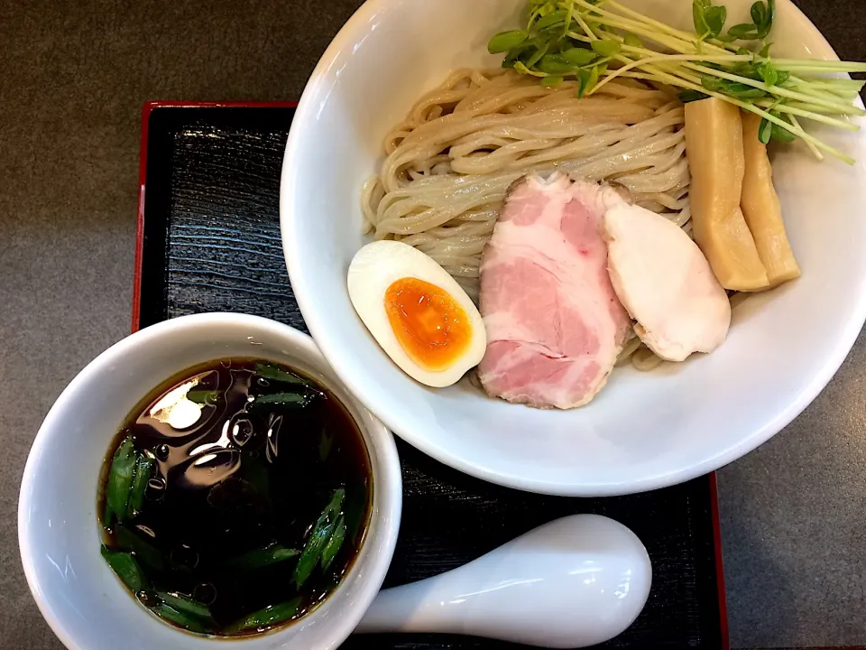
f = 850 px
I'm curious how long the halved soft-boiled egg is.
A) 4 in
B) 2 in
B)
What does the pink pork chashu slice measure across?
A) 1 in
B) 3 in
C) 2 in
C)
What's the distance between the dark brown broth at pixel column 242, row 491 and the white egg white at pixel column 375, row 317?
A) 7 in
B) 3 in
B)
